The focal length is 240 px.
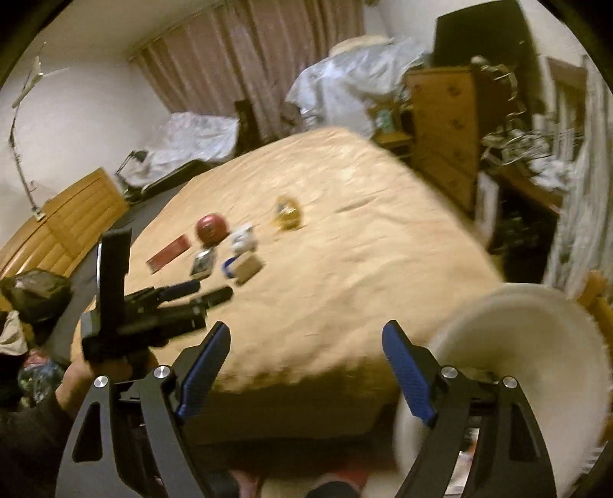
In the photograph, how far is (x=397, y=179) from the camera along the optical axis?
0.493 m

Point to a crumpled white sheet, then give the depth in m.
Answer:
[192,142], 1.917 m

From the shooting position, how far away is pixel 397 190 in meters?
0.448

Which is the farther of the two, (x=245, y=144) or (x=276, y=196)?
(x=245, y=144)

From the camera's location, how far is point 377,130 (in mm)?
1711

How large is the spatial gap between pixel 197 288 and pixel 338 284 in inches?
7.56

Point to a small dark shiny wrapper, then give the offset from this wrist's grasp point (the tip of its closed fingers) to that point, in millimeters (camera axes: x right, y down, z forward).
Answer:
(202,264), offset (-215, -25, 322)

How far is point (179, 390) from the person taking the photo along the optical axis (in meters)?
0.066

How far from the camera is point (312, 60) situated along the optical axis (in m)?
1.823

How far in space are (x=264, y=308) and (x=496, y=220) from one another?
3.265 ft

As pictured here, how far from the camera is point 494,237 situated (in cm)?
78.5

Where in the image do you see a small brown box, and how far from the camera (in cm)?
[248, 270], 39.2 cm

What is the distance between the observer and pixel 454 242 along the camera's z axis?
0.299 meters

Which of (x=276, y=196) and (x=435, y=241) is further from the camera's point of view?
(x=276, y=196)

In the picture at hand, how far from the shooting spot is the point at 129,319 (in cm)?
15.4

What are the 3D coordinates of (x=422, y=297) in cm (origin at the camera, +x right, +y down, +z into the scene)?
(14.0, 4.7, 25.6)

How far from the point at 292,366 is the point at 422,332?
151 mm

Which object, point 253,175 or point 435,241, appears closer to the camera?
point 435,241

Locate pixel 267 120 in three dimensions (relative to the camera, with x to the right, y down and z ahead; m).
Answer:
(-0.417, -1.498, 2.199)

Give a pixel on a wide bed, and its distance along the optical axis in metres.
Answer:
(326, 238), 0.404 metres

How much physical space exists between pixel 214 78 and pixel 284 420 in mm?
2915

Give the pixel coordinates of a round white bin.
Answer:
[529, 368]

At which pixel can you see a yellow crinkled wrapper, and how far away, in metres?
(286, 215), 0.460 metres
